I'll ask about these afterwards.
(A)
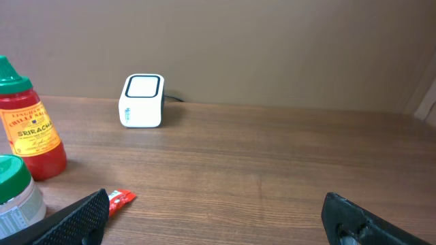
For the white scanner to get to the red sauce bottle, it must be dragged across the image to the left.
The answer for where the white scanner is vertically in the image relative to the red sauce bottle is up.
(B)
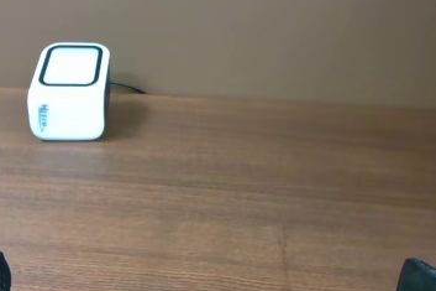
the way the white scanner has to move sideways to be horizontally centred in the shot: right.
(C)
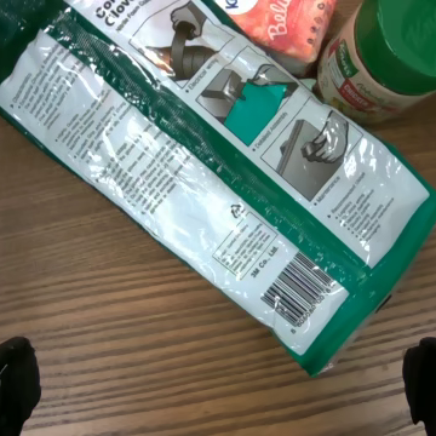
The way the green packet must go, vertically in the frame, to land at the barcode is down.
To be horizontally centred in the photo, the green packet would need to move left.
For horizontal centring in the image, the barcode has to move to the left.
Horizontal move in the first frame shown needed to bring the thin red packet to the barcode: left.
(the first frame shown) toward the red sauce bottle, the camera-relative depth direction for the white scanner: closer
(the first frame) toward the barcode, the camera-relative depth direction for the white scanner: closer
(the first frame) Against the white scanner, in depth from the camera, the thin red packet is closer.
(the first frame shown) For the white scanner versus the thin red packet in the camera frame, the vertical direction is up.
